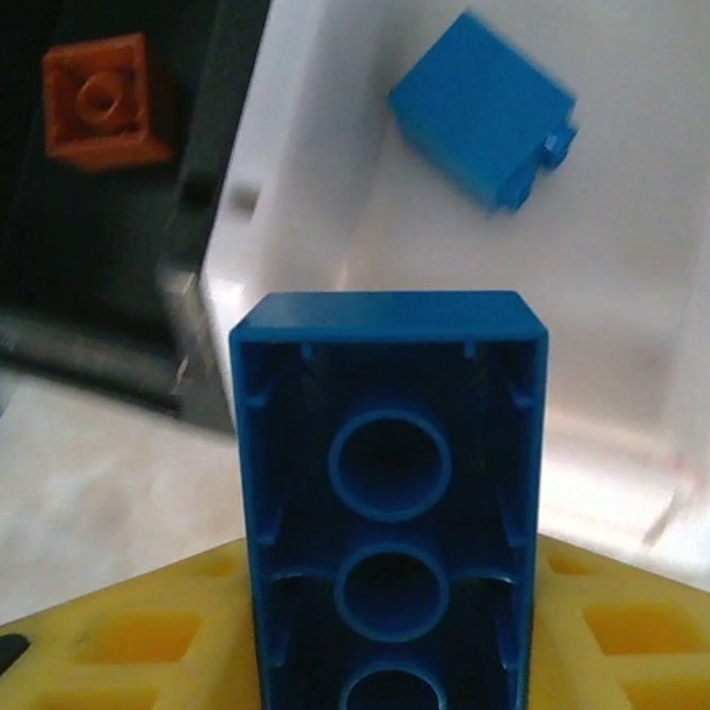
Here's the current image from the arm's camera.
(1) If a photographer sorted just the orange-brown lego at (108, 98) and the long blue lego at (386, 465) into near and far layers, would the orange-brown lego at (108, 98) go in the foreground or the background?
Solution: the background
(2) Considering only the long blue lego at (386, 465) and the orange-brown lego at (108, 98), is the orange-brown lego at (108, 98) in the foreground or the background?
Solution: the background
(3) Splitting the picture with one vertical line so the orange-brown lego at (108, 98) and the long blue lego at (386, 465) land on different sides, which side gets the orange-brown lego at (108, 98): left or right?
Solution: left
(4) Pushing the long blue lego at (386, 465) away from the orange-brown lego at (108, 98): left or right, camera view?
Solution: right
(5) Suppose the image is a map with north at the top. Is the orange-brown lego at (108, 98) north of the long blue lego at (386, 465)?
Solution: yes
